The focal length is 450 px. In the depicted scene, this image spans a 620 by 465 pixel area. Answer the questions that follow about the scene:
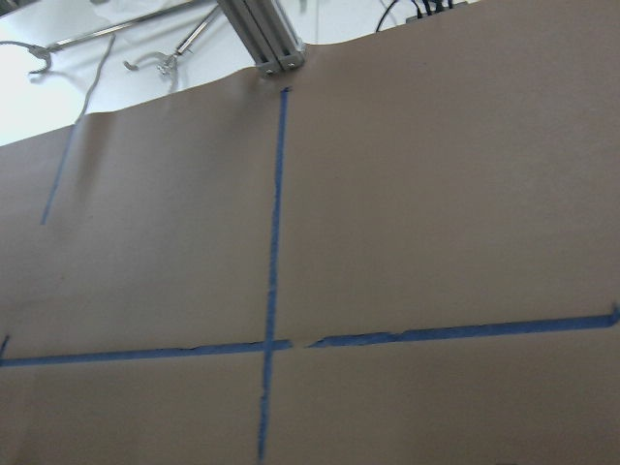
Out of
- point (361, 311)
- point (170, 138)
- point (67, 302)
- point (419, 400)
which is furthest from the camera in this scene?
point (170, 138)

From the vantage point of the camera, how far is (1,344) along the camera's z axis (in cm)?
59.7

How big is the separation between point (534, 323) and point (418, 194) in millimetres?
164

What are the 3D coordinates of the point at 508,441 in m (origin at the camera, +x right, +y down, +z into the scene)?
(0.151, 0.162, 0.344)

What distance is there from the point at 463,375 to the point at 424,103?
0.297 meters

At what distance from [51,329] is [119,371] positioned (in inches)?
5.45

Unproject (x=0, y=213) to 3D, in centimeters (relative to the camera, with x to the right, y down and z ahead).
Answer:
(-50.7, -2.8, 72.8)

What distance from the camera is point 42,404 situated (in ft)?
1.733

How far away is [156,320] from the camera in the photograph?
518 millimetres

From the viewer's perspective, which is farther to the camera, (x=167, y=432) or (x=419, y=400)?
(x=167, y=432)

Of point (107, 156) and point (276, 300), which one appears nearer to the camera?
point (276, 300)

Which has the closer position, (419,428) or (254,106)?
(419,428)

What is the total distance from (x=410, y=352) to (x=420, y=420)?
57 mm

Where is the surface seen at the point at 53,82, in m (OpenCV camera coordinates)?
(-0.606, -0.349, 1.052)

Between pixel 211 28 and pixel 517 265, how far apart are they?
0.773 metres

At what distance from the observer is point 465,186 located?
44.7 centimetres

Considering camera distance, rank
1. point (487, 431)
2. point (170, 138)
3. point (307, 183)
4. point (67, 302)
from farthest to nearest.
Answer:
point (170, 138) > point (67, 302) > point (307, 183) > point (487, 431)

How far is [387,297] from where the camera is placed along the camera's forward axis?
1.402 ft

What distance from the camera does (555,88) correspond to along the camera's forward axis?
455mm

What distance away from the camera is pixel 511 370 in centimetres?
36.3

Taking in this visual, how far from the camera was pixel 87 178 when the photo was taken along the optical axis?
0.681m

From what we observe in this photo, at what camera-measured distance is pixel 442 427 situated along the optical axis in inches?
14.35

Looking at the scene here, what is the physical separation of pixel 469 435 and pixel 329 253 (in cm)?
21.0
